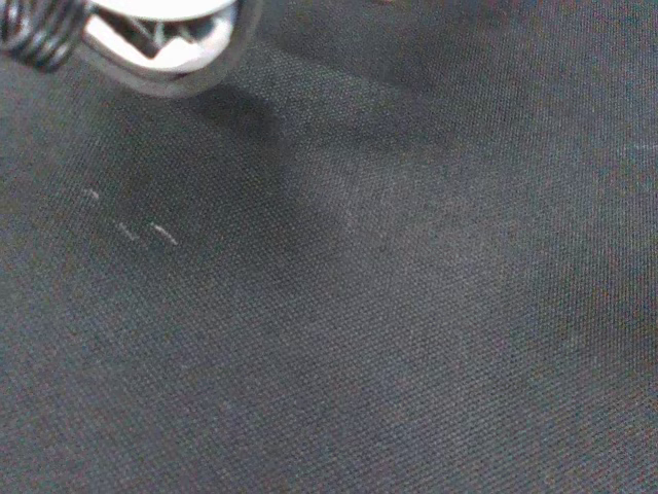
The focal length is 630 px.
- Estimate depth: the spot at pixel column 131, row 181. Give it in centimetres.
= 11.6
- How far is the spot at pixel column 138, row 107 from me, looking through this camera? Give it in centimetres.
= 12.3
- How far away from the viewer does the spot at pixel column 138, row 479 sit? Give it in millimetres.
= 94
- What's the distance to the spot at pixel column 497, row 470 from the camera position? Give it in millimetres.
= 102
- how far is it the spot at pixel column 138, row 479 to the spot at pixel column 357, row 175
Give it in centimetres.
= 6.6
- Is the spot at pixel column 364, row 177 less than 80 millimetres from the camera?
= no
